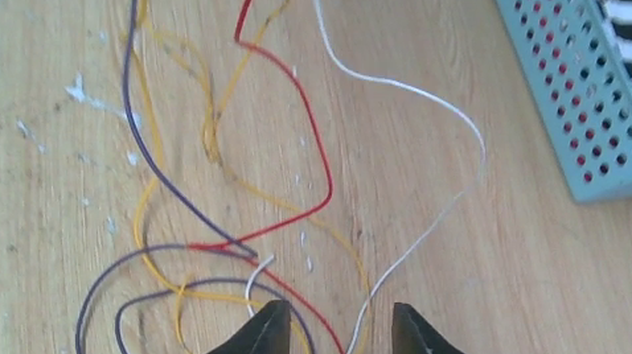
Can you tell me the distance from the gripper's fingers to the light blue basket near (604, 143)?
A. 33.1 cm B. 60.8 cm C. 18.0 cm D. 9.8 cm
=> A.
